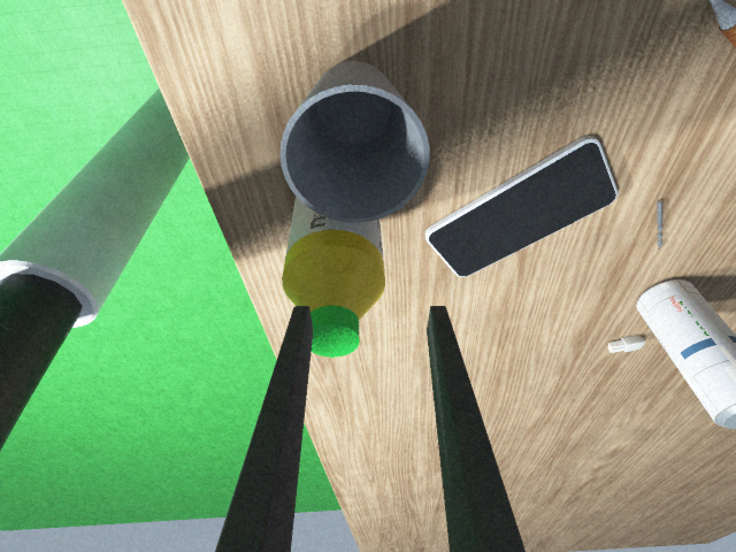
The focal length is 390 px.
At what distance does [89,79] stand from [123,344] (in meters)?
1.333

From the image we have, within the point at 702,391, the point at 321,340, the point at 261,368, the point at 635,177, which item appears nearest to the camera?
the point at 321,340

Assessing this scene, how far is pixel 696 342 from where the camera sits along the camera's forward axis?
348 mm

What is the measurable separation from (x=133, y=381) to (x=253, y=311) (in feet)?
3.230

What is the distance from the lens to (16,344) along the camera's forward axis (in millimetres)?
296

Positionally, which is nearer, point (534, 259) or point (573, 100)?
point (573, 100)

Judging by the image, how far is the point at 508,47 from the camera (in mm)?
243

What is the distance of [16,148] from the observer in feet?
4.119

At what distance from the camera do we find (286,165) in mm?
210

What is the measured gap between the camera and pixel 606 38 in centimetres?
24.1

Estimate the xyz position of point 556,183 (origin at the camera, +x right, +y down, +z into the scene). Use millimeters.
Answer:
(145, -71, 303)

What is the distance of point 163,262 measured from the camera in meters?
1.616

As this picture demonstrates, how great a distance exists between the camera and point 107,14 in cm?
101.3

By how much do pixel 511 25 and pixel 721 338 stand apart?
318mm

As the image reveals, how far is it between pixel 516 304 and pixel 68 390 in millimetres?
2734

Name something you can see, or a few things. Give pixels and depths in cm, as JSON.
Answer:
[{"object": "plug", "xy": [627, 344], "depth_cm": 45.6}, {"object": "bottle", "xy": [334, 276], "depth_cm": 21.8}, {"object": "cup", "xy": [354, 146], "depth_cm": 27.7}, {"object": "phone", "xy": [526, 208], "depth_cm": 31.9}, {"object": "can", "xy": [695, 344], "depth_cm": 34.8}]

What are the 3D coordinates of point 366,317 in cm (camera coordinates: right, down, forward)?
(-0.2, 4.5, 42.2)

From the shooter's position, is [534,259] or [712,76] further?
[534,259]
